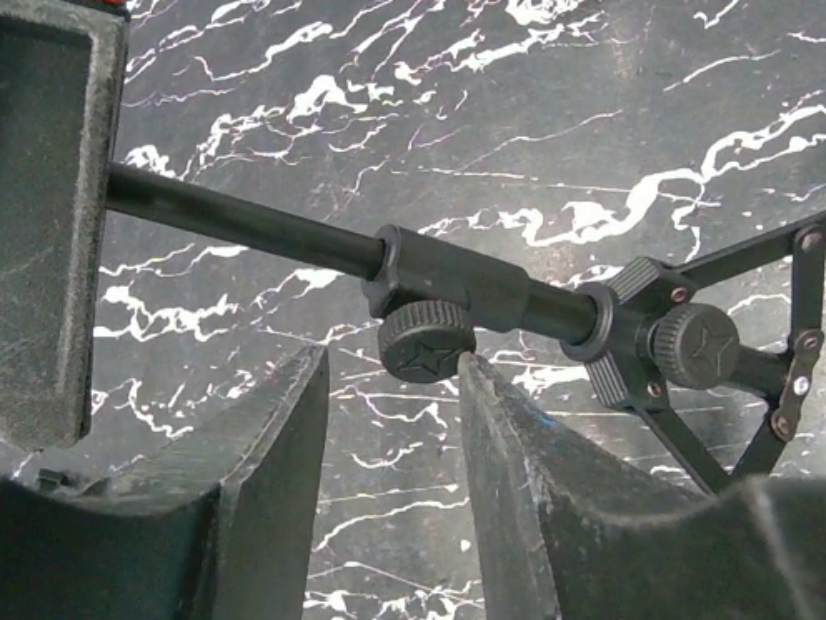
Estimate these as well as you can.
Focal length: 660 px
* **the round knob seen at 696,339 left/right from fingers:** Right: 7.9 cm
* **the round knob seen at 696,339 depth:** 17.0 cm
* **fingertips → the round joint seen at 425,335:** 1.1 cm
